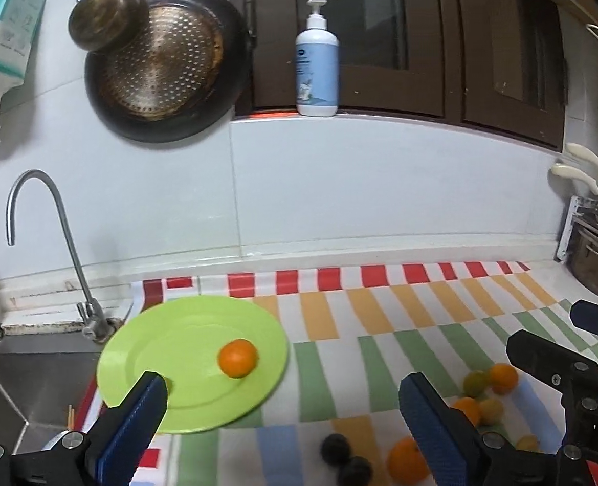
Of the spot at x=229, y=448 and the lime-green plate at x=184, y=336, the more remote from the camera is the lime-green plate at x=184, y=336.
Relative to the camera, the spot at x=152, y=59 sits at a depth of 30.6 centimetres.
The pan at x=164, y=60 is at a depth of 31.1 centimetres.
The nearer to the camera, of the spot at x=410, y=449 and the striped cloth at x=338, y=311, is the spot at x=410, y=449.
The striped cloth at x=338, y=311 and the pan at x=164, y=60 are 39.7 centimetres apart.
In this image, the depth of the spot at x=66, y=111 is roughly 33.8 centimetres.
